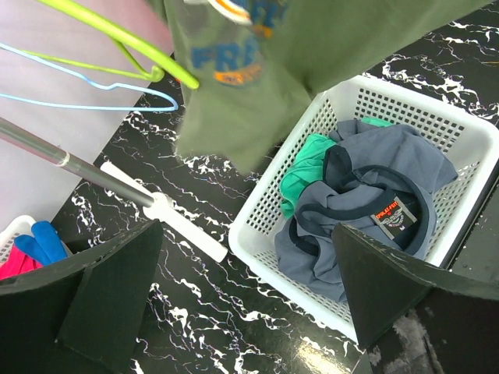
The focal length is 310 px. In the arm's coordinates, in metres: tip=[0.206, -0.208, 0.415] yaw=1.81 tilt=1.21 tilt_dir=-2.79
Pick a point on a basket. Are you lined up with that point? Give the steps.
Basket: at (466, 138)
Where the gripper would land if lowered vertically: (310, 272)
Gap right in the image ≈ 0.232 m
Gap up in the image ≈ 0.182 m
Image right, in the arm's axes = (cos(yaw), sin(yaw)) = (cos(1.81), sin(1.81)) = (-0.237, 0.972)
Image up, in the arm's axes = (-sin(yaw), cos(yaw)) = (-0.972, -0.237)
Move = gap right · image right + gap up · image up = 0.232 · (-0.237, 0.972) + 0.182 · (-0.972, -0.237) = (-0.232, 0.182) m
Goal = tip + move = (0.206, -0.208) + (-0.232, 0.182) = (-0.026, -0.026) m
Distance to move = √((-0.232)² + 0.182²) = 0.295 m
Lined up (within 0.02 m)? 0.295 ≥ 0.02, so no
